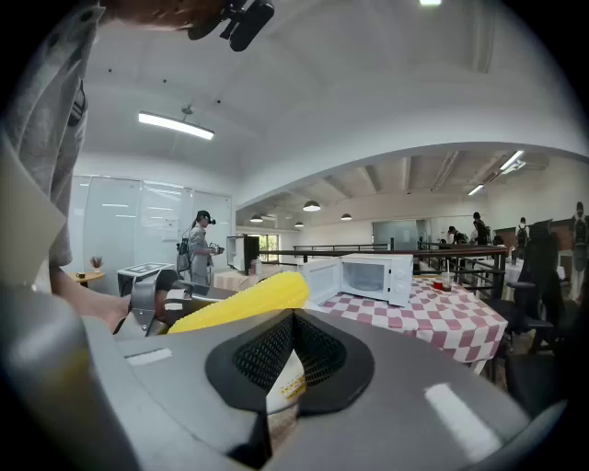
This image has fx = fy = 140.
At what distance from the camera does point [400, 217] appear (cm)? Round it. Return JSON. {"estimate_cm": 464}
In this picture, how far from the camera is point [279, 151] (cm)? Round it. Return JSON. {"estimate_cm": 248}
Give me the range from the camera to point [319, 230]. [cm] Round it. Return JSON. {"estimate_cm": 605}
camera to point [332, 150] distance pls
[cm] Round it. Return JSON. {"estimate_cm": 179}
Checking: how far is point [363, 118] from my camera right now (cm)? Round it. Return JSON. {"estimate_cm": 147}
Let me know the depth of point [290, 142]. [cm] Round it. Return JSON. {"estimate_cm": 229}
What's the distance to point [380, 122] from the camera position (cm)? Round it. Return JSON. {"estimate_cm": 134}
